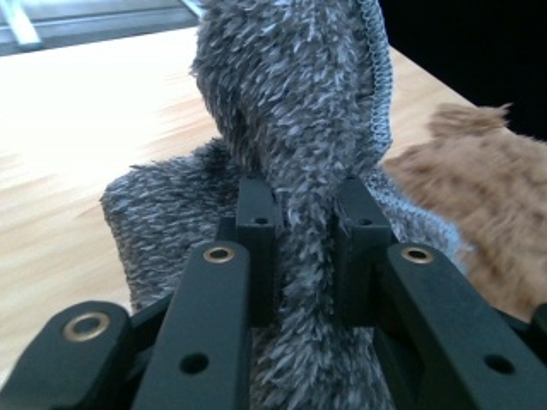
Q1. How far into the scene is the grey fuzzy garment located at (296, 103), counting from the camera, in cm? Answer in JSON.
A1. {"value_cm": 10.4}

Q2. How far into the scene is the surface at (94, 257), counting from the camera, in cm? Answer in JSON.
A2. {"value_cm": 24.6}

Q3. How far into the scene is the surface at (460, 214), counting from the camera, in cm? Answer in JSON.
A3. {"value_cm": 18.1}

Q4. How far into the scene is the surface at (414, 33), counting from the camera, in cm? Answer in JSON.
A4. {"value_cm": 63.5}

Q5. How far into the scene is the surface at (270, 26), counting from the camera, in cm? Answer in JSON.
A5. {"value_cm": 10.4}

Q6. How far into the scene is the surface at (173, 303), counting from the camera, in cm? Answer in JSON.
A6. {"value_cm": 6.3}

